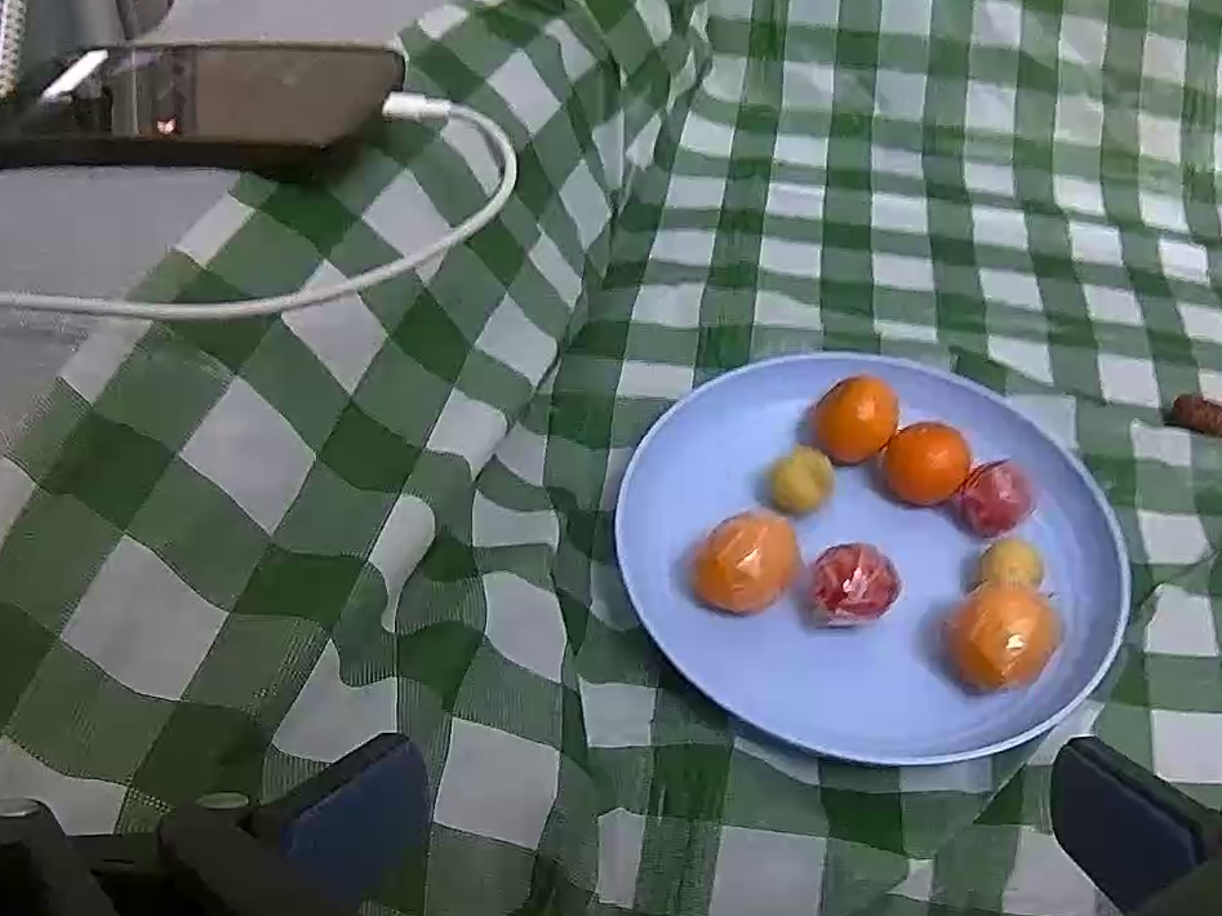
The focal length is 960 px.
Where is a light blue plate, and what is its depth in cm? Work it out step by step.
Position in the image: (863, 696)
Edges: (622, 483), (1120, 638)
Span in the image = √((1120 − 622)² + (638 − 483)²) = 522 px
Real span ≈ 19.7 cm
Distance = focal length × real span ÷ span in the image = 960 × 19.7 ÷ 522 = 36.2 cm
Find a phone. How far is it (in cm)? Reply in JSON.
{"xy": [226, 101], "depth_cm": 26.9}
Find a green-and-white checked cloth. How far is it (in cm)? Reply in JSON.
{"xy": [1100, 38], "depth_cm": 56.2}
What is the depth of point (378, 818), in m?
0.117
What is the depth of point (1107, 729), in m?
0.335
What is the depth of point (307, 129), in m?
0.264
